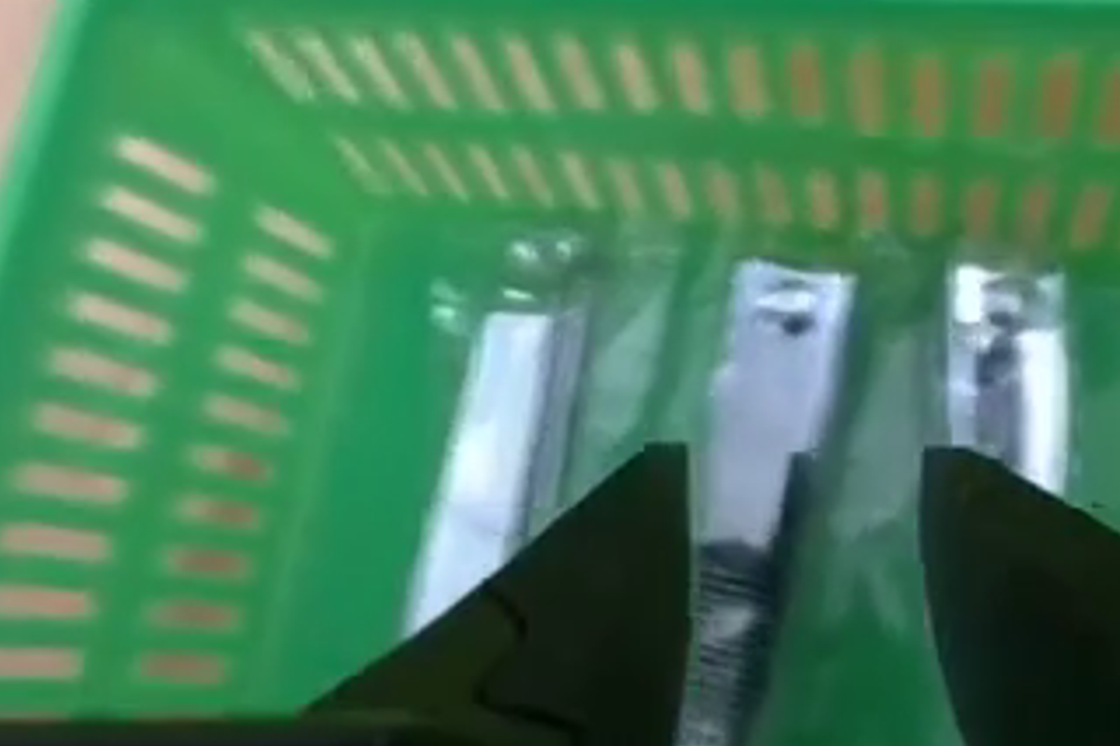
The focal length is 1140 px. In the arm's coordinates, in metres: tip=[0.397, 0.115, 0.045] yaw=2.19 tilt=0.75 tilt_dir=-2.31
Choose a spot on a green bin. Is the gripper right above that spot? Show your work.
Green bin: pixel (141, 369)
Going straight down, the gripper lands at: (854, 578)
Gap right in the image ≈ -0.085 m
Gap up in the image ≈ 0.022 m
Image right, in the arm's axes = (cos(yaw), sin(yaw)) = (cos(2.19), sin(2.19)) = (-0.580, 0.814)
Image up, in the arm's axes = (-sin(yaw), cos(yaw)) = (-0.814, -0.580)
Move = gap right · image right + gap up · image up = -0.085 · (-0.580, 0.814) + 0.022 · (-0.814, -0.580) = (0.031, -0.082) m
Target = tip + move = (0.397, 0.115) + (0.031, -0.082) = (0.428, 0.033) m
Distance to move = √(0.031² + (-0.082)²) = 0.088 m
Lined up (within 0.02 m)? 0.088 ≥ 0.02, so no
